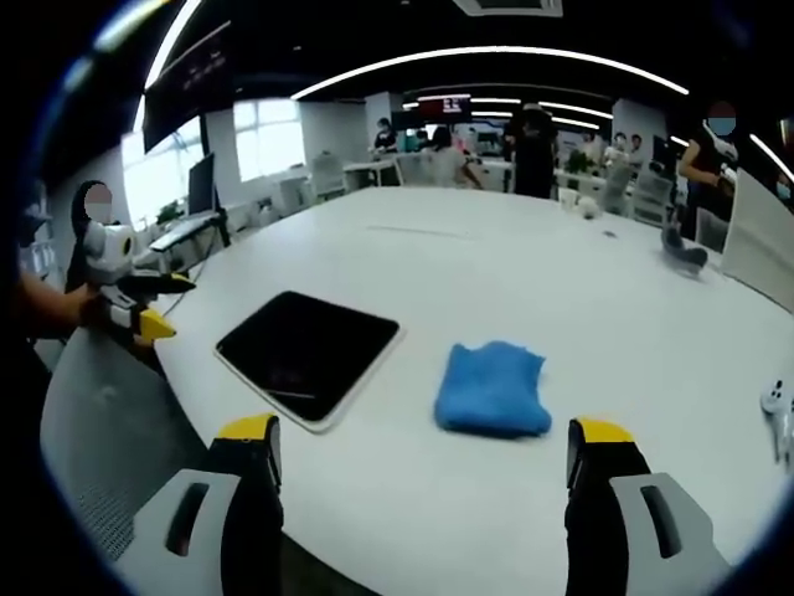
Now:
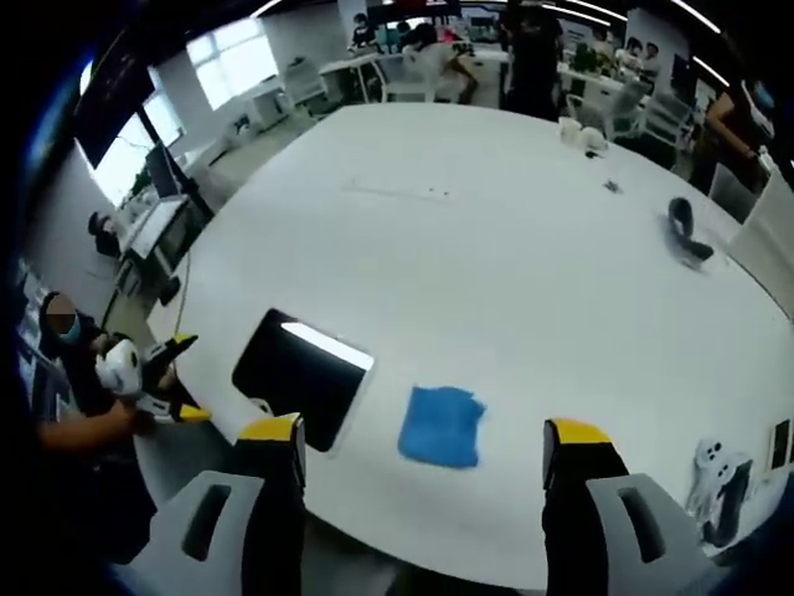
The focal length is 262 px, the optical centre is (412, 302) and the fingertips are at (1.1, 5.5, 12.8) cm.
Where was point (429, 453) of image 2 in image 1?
[478, 417]
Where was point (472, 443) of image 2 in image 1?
[535, 403]
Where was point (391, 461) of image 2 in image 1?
[420, 433]
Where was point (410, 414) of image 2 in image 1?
[449, 374]
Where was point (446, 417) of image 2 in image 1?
[500, 372]
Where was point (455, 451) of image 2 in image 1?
[517, 410]
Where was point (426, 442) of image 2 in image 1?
[472, 405]
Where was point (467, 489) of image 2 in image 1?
[526, 466]
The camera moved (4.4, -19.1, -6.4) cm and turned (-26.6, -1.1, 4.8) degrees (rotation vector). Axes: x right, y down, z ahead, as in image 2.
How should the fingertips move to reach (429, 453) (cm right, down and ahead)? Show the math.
In image 1: (478, 417)
Lens distortion: too large to triangulate
Depth ≈ 27.1 cm
Right of the camera ≈ 2.1 cm
Down from the camera ≈ 17.7 cm
Offset = (right, down, depth) - fingertips = (2.1, 17.7, 27.1) - (1.1, 5.5, 12.8) = (1.0, 12.2, 14.3) cm
Between the fingers? no
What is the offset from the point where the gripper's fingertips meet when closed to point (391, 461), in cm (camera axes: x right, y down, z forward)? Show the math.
In image 1: (420, 433)
Lens distortion: too large to triangulate
Depth ≈ 28.8 cm
Right of the camera ≈ -2.7 cm
Down from the camera ≈ 20.1 cm
Offset = (right, down, depth) - fingertips = (-2.7, 20.1, 28.8) - (1.1, 5.5, 12.8) = (-3.8, 14.6, 16.0) cm
Between the fingers? no
